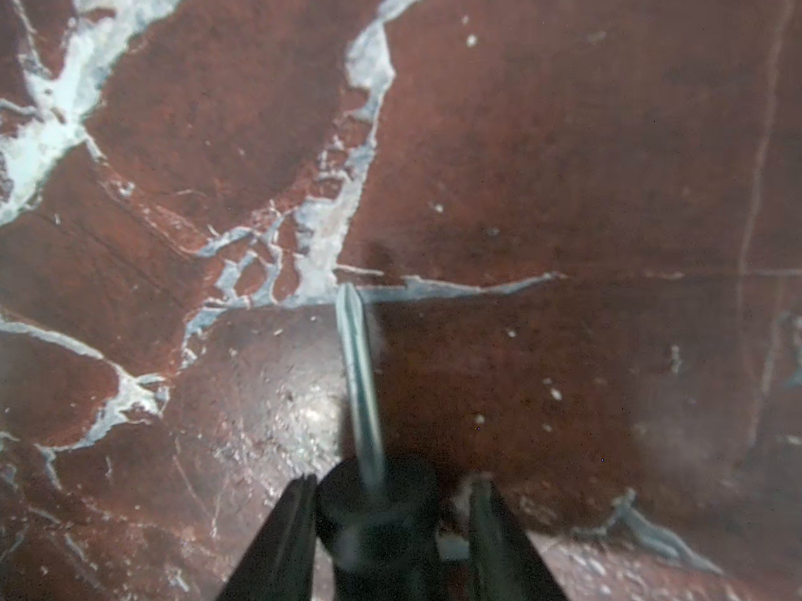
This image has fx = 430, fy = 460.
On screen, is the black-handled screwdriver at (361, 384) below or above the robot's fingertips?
The black-handled screwdriver at (361, 384) appears above the robot's fingertips in the picture.
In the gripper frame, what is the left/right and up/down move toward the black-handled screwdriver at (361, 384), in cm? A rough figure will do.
Slide 1 cm to the left and 3 cm up.
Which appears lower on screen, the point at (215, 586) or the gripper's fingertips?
In the photo, the point at (215, 586) appears lower than the gripper's fingertips.
